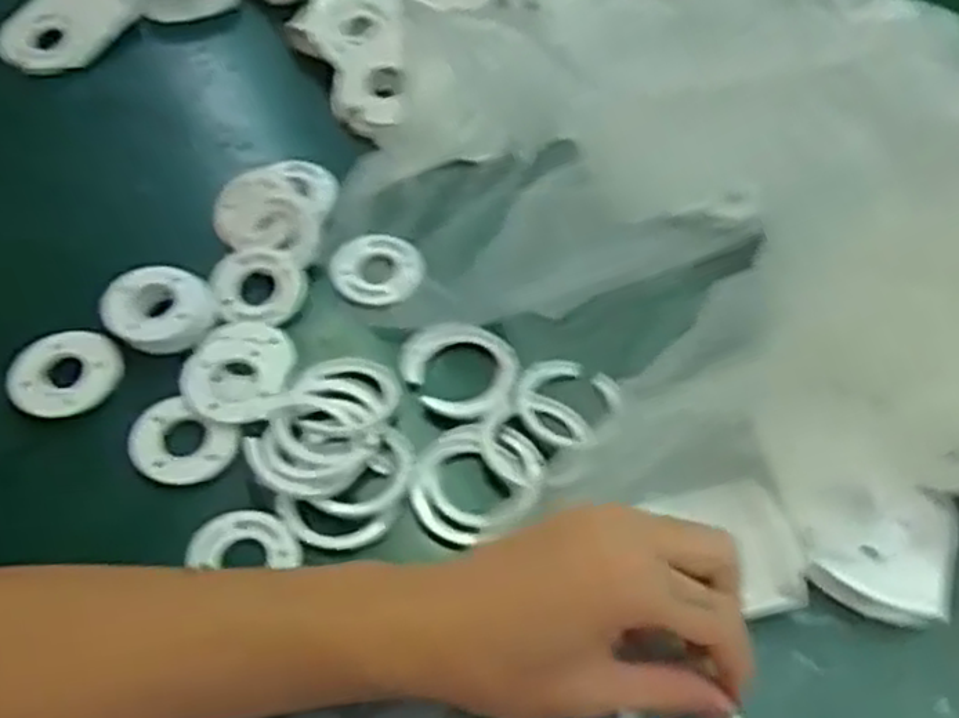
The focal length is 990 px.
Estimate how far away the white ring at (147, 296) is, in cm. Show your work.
Opposite edges: (99, 310), (217, 310)
Physical size ≈ 5.6 cm
Apparent size = 217 - 99 = 118 px
Depth = focal length * physical size / apparent size = 990 * 5.6 / 118 = 47.0 cm
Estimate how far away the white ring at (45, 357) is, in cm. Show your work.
Opposite edges: (6, 374), (122, 374)
Physical size ≈ 5.3 cm
Apparent size = 122 - 6 = 116 px
Depth = focal length * physical size / apparent size = 990 * 5.3 / 116 = 45.2 cm
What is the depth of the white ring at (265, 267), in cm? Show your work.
Opposite edges: (210, 285), (308, 285)
Physical size ≈ 4.8 cm
Apparent size = 308 - 210 = 98 px
Depth = focal length * physical size / apparent size = 990 * 4.8 / 98 = 48.5 cm
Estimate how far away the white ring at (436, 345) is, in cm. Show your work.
Opposite edges: (399, 367), (519, 367)
Physical size ≈ 5.7 cm
Apparent size = 519 - 399 = 120 px
Depth = focal length * physical size / apparent size = 990 * 5.7 / 120 = 47.0 cm
